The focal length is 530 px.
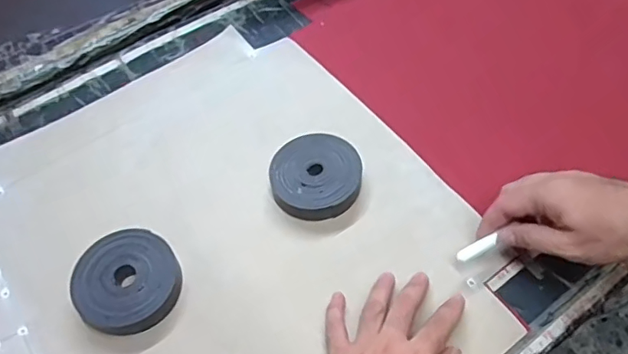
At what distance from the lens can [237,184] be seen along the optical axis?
1.941 feet

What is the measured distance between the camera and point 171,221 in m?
0.567

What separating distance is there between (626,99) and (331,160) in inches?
17.09

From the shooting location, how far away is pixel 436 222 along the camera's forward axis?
21.46 inches

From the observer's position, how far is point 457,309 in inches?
18.44

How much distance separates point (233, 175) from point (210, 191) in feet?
0.104

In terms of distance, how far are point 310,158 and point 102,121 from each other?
0.276m

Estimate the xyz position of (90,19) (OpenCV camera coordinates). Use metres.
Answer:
(-0.314, -0.222, 0.745)

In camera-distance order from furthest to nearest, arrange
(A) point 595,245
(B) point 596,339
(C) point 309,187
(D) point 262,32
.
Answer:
(B) point 596,339 → (D) point 262,32 → (C) point 309,187 → (A) point 595,245

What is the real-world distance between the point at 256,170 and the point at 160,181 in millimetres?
111

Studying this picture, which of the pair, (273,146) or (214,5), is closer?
(273,146)

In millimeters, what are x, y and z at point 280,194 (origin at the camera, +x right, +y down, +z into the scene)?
(-35, 18, 553)

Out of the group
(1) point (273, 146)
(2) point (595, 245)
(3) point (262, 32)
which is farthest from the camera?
(3) point (262, 32)

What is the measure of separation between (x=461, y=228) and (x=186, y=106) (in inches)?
14.17

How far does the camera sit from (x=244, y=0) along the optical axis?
0.780 meters

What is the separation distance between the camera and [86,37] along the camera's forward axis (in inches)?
27.80

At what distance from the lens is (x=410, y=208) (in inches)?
21.83

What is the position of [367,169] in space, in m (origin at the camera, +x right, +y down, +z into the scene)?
(0.058, -0.008, 0.570)

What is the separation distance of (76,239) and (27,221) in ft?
0.195

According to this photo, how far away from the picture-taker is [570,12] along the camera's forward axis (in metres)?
0.726

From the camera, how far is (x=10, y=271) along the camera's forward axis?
530 millimetres

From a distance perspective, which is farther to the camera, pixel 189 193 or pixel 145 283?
pixel 189 193

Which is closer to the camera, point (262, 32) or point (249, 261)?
point (249, 261)
